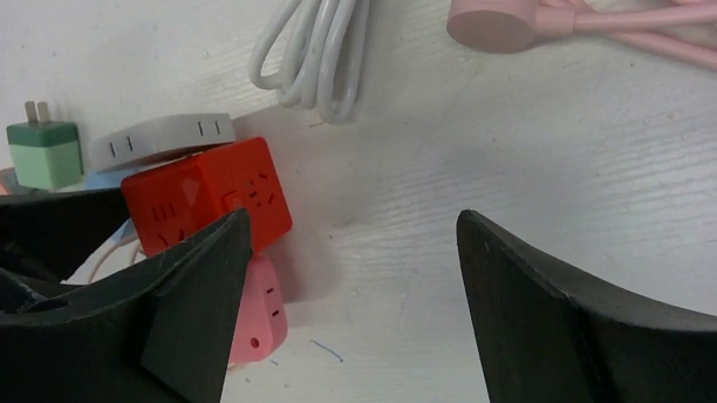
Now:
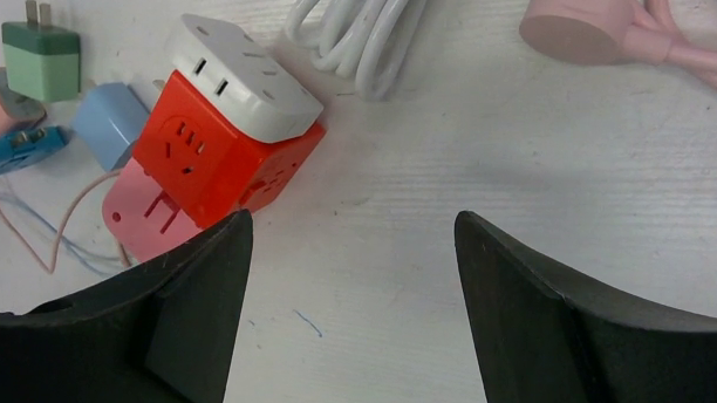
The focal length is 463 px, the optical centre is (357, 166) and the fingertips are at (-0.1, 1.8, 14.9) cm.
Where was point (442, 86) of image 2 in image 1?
[398, 98]
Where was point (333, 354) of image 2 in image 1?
[356, 377]
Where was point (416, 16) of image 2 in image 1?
[360, 41]
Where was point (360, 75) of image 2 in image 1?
[320, 100]
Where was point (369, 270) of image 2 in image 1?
[372, 284]
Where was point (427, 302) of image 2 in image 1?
[431, 305]
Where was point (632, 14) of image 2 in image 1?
out of view
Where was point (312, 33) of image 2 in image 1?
[274, 76]
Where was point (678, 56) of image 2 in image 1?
[584, 23]
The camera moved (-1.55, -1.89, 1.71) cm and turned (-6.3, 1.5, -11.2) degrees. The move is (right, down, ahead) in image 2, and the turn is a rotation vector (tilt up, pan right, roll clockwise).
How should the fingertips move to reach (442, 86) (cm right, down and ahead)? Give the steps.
Match in image 1: (398, 98)
Lens distortion: small
With the camera's turn undone = (398, 98) rotated by (6.3, -1.5, 11.2) degrees = (404, 54)
Shift in x = 404 - 442 = -38 px
Pixels from centre = 404 - 357 = 47 px
Depth = (focal length * move right - pixels from centre * move ahead) / shift = (463 * (-1.55) - 47 * 1.71) / (-38) = (-717.65 - 80.37) / (-38) = -798.02 / (-38) = 21.0 cm
Right of the camera = (x - centre x) * depth / focal length = (442 - 357) * 21.0 / 463 = 3.9 cm
Down from the camera = (y - centre y) * depth / focal length = (86 - 166) * 21.0 / 463 = -3.6 cm
Offset = (right, down, depth) - fingertips = (3.9, -3.6, 21.0) - (-0.1, 1.8, 14.9) = (4.0, -5.4, 6.1) cm
If I closed now, would that point be between the fingertips? no
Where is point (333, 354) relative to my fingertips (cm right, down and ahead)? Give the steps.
Match in image 1: (356, 377)
Lens distortion: small
With the camera's turn undone = (356, 377) rotated by (6.3, -1.5, 11.2) degrees = (310, 314)
Shift in y = 314 - 354 = -40 px
Pixels from centre = 314 - 166 = 148 px
Depth = (focal length * move down - pixels from centre * move ahead) / shift = (463 * (-1.89) - 148 * 1.71) / (-40) = (-875.07 - 253.08) / (-40) = -1128.15 / (-40) = 28.2 cm
Right of the camera = (x - centre x) * depth / focal length = (333 - 357) * 28.2 / 463 = -1.5 cm
Down from the camera = (y - centre y) * depth / focal length = (354 - 166) * 28.2 / 463 = 11.5 cm
Offset = (right, down, depth) - fingertips = (-1.5, 11.5, 28.2) - (-0.1, 1.8, 14.9) = (-1.4, 9.7, 13.3) cm
If I closed now, would that point be between the fingertips? no
